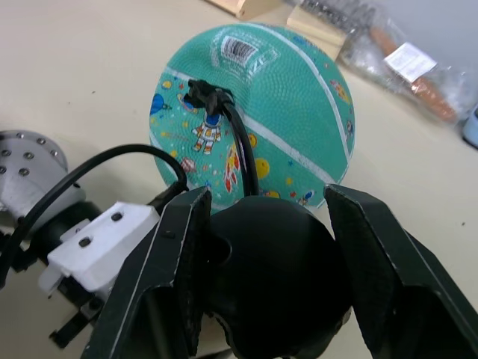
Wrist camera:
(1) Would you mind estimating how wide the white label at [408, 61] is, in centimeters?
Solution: It's about 6.1 cm across.
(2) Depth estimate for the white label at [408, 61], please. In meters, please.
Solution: 0.466 m from the camera.
